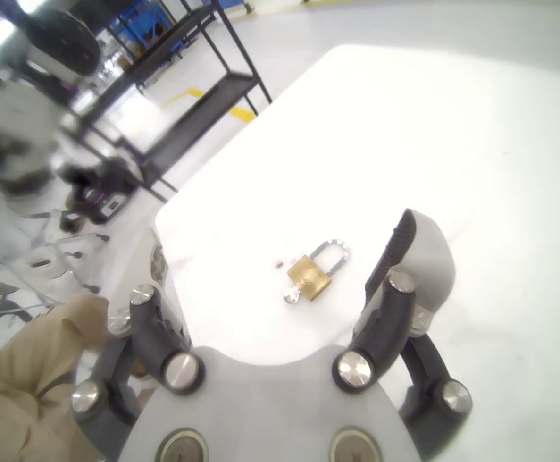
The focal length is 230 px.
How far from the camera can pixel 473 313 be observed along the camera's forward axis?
0.194 meters

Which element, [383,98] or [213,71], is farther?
[213,71]

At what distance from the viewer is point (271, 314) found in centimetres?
28.0

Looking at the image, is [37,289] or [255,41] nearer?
[37,289]

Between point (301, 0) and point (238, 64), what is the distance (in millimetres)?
1084

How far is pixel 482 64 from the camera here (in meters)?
0.284

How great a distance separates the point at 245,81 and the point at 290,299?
121.6 cm

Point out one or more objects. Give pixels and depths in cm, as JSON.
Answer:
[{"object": "key", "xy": [291, 296], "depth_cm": 27.6}]

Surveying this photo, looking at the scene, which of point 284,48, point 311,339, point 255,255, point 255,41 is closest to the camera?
point 311,339

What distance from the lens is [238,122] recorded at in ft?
5.748

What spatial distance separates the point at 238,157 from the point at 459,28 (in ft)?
5.267

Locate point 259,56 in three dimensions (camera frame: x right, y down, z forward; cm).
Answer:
(-22.2, -185.3, 224.0)

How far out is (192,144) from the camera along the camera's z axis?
1.095m

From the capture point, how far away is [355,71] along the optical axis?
1.332ft

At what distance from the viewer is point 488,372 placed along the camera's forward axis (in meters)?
0.173

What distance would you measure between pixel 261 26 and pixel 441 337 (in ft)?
11.884

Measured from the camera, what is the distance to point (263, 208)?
36.5 cm

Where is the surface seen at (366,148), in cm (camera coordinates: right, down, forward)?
(12.6, -12.0, 32.3)
